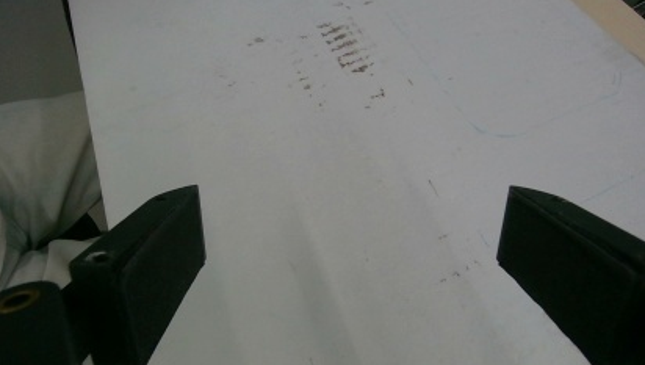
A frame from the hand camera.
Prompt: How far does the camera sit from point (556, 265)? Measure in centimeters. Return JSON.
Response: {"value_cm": 7.7}

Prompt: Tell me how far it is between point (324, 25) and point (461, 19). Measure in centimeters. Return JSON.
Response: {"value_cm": 14.3}

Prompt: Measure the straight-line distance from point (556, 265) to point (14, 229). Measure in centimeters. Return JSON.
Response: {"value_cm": 52.2}

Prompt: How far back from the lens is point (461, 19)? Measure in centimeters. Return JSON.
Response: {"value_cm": 35.2}

